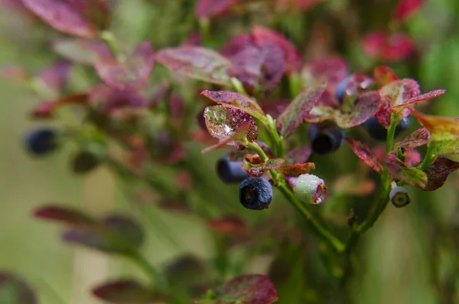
Depth reading at the stem @ 299,204? Use m. Roughly is fine. 0.18 m
Depth reading at the point at 48,214? Use m. Roughly is fine. 0.24 m
Depth reading at the green leaf @ 299,109? Use m. Roughly is fine. 0.17 m
Depth reading at the blueberry @ 382,130? Use m. Roughly is fine. 0.19 m
